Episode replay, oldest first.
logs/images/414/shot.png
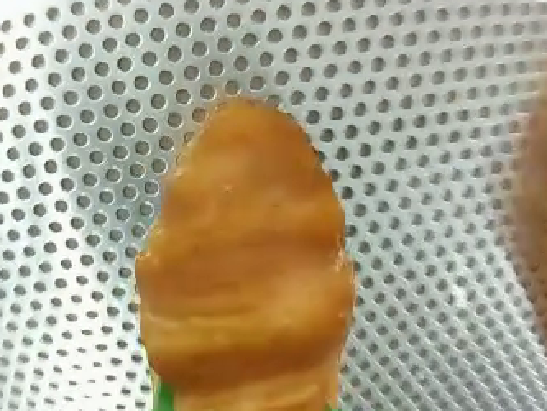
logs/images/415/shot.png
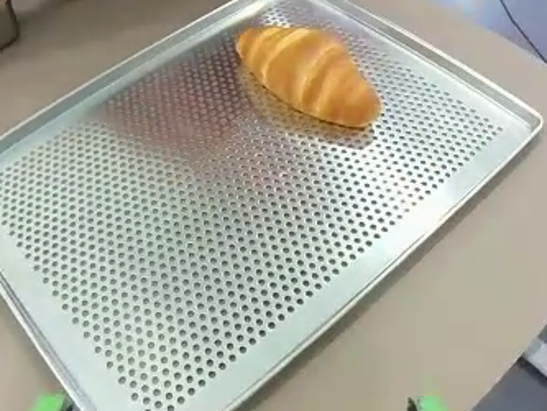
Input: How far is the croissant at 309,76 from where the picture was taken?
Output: 45.2 cm
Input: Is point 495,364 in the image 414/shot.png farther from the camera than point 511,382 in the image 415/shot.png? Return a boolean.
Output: false
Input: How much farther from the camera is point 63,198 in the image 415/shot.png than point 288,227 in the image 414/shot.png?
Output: 32.5 cm
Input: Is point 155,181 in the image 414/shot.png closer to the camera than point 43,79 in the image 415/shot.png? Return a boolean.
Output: true
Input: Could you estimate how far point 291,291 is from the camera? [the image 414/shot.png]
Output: 11.4 cm
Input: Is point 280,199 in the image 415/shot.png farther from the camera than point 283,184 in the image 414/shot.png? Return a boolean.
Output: true
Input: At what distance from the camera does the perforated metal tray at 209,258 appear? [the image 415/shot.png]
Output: 40.1 cm
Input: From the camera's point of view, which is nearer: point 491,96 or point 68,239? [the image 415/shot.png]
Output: point 68,239
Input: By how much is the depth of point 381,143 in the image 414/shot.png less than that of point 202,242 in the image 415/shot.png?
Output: 20.9 cm
